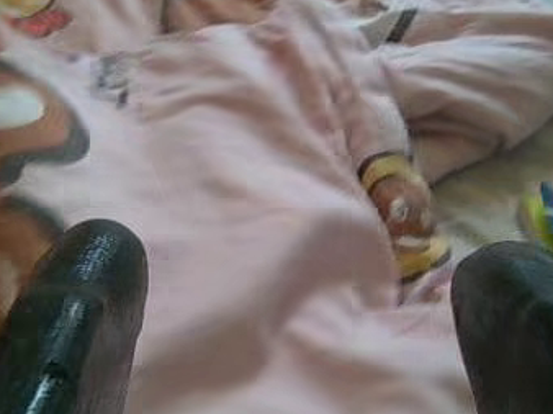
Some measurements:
Say whether the rumpled pink cartoon-print blanket @ (216, 252) is located less than 40 centimetres from the camera that shot this. -> yep
the depth at the spot at pixel (316, 331)? I need it in centimetres. Just the number. -> 24.8
What's the depth of the spot at pixel (205, 151) in this frame? I need it in centimetres. Just the number. -> 31.0
Is the spot at pixel (31, 7) at less than 130 centimetres from the camera? -> yep
What's the camera depth reading for the spot at pixel (23, 203)? I need it in centimetres. Just the number. -> 24.1
Is the spot at pixel (277, 193) nearer the camera than the spot at pixel (184, 67), or is it the reverse? -> spot at pixel (277, 193)
Guess how far the spot at pixel (499, 262) is from the lens. I need it in centimetres. Just the number. -> 9.6
